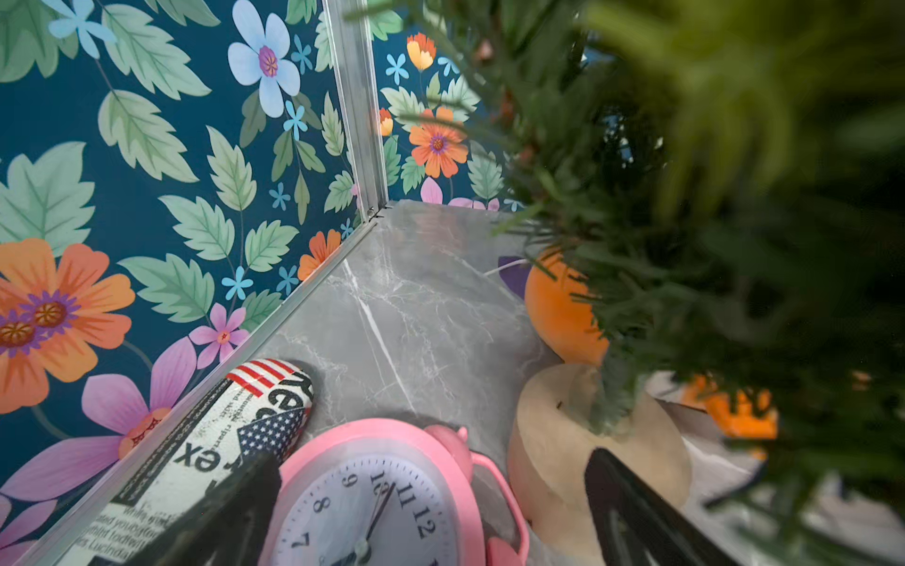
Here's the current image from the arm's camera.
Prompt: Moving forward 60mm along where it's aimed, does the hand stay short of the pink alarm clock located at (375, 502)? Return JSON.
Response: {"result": false}

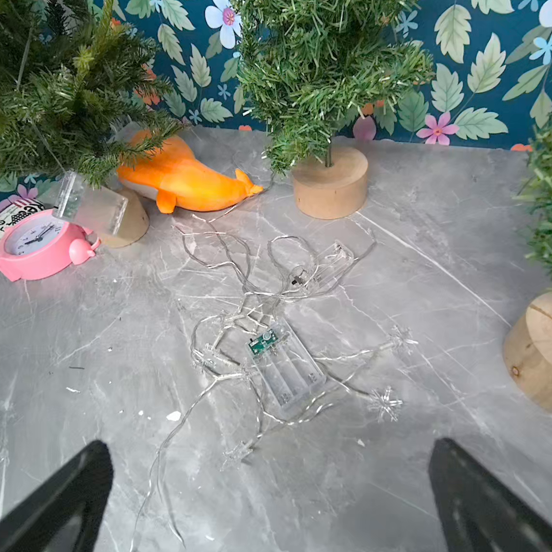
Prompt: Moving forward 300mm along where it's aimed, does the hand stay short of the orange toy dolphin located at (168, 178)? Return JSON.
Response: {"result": true}

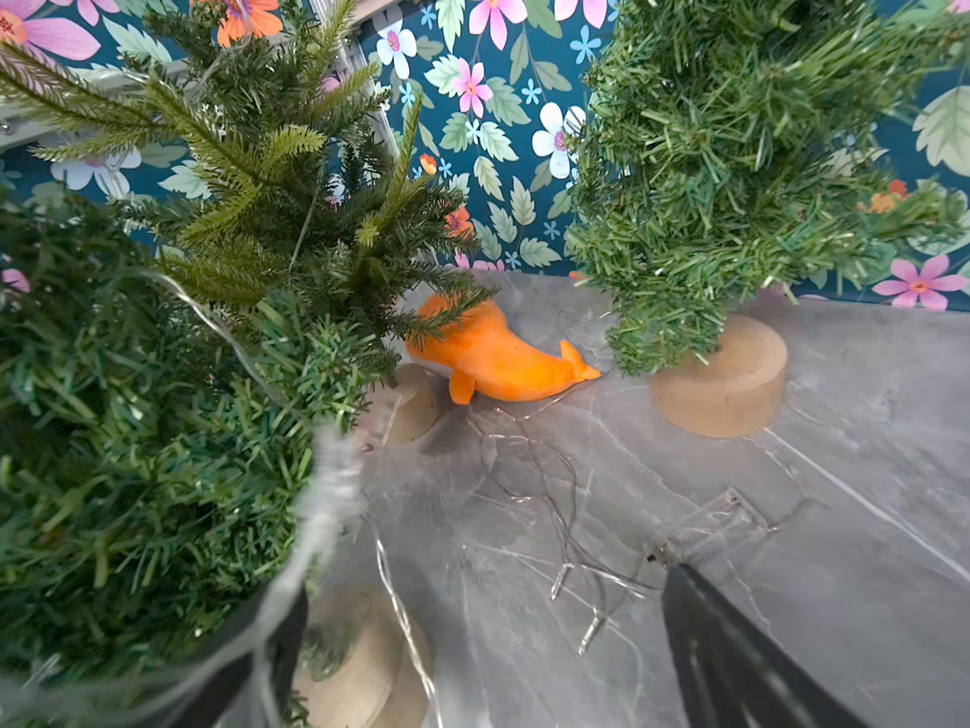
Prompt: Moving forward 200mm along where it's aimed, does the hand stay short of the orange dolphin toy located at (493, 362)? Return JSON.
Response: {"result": true}

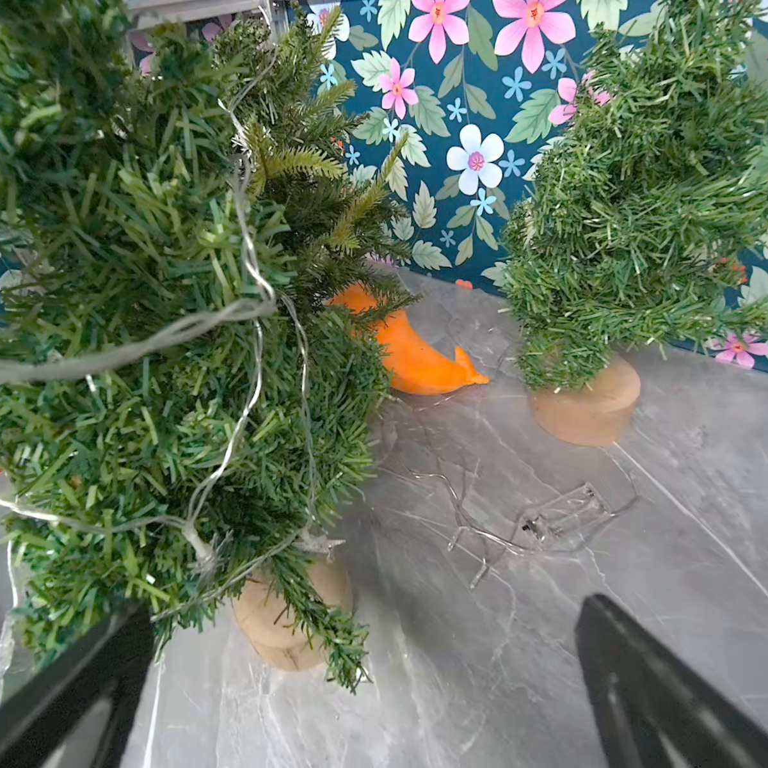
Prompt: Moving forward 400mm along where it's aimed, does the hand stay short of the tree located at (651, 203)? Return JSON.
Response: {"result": false}

